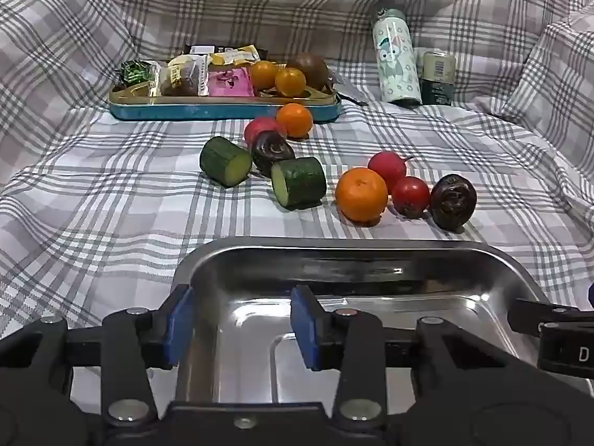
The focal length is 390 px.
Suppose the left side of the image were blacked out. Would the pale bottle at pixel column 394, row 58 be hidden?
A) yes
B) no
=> B)
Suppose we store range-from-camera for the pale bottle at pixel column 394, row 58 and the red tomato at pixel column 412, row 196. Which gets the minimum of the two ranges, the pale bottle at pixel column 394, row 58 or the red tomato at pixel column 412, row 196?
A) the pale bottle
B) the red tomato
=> B)
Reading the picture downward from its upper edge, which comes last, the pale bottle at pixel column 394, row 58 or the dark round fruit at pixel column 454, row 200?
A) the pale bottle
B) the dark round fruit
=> B)
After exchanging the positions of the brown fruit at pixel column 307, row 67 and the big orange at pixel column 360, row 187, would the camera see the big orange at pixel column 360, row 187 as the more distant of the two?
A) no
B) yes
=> B)
